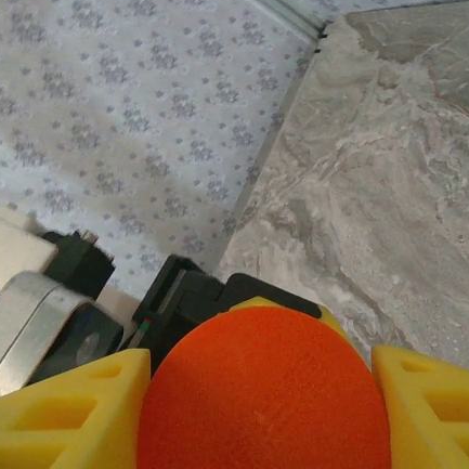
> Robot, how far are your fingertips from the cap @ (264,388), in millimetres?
10
